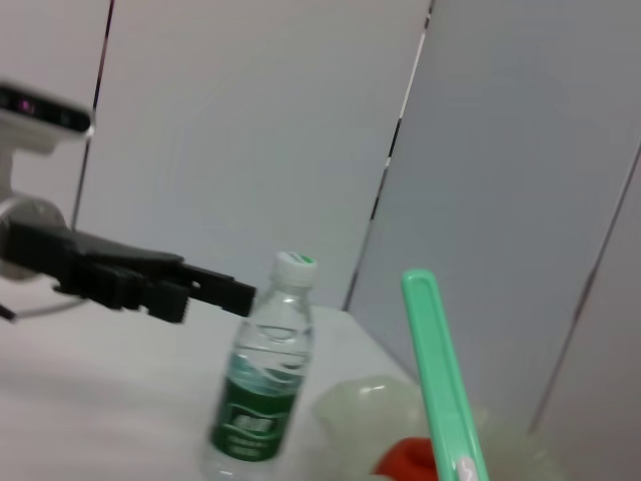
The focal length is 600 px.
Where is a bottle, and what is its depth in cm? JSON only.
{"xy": [270, 356], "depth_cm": 43.0}
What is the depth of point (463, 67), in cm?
75.8
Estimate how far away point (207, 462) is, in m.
0.453
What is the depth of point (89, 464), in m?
0.434
